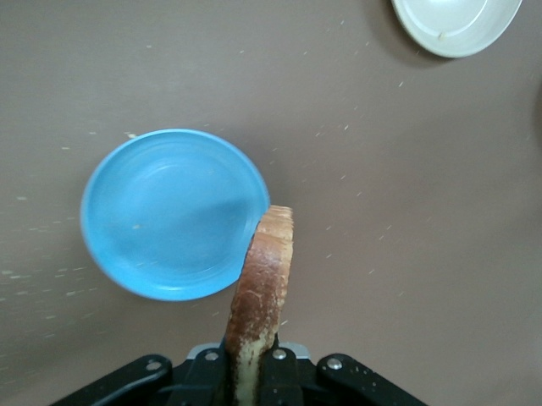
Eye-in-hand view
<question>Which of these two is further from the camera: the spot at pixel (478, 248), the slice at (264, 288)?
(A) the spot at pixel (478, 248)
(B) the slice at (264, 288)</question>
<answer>A</answer>
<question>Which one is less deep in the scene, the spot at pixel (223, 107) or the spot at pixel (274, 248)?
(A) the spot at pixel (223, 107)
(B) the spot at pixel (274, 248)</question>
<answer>B</answer>
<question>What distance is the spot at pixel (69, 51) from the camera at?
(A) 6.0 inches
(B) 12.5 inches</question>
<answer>B</answer>
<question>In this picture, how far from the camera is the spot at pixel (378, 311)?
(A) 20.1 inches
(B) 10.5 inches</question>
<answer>A</answer>
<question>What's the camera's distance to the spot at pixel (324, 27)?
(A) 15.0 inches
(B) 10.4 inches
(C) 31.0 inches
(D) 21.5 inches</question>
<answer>A</answer>
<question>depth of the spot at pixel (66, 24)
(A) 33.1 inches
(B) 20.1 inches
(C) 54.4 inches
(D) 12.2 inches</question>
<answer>D</answer>
